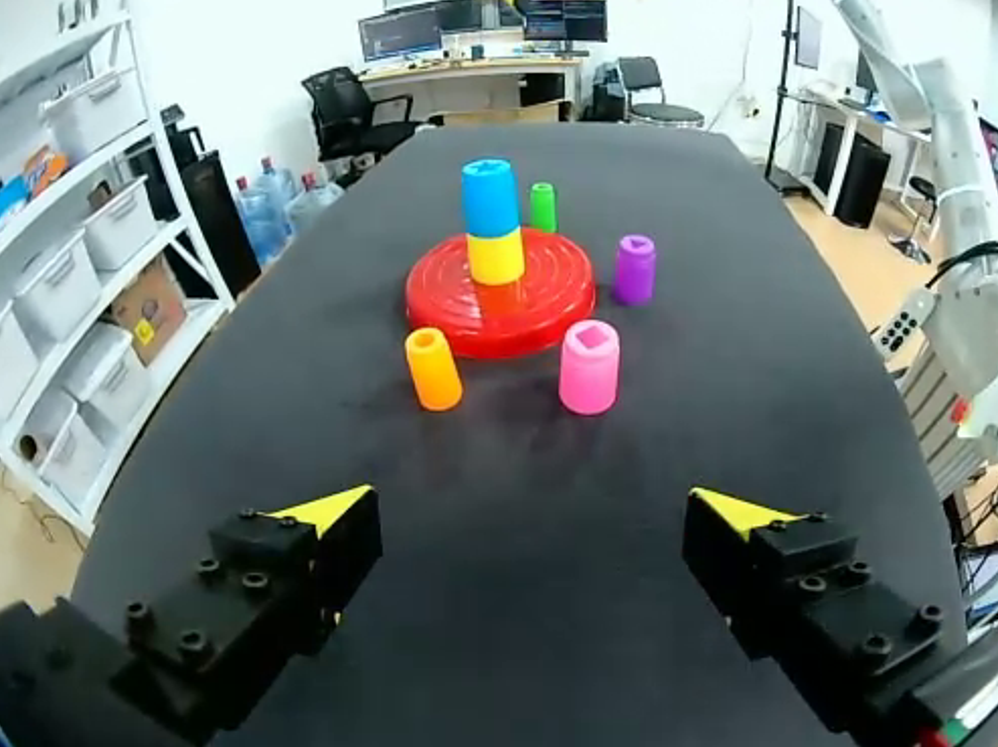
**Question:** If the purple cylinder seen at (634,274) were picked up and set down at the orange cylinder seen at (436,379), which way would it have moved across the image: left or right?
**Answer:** left

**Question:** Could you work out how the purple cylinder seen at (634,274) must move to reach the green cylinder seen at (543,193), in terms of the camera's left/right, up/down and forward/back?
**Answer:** 0.075 m to the left / 0.100 m up / 0.082 m forward

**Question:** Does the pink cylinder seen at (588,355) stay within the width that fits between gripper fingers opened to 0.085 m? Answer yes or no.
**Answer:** yes

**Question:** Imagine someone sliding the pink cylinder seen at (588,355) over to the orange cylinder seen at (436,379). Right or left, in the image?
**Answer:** left

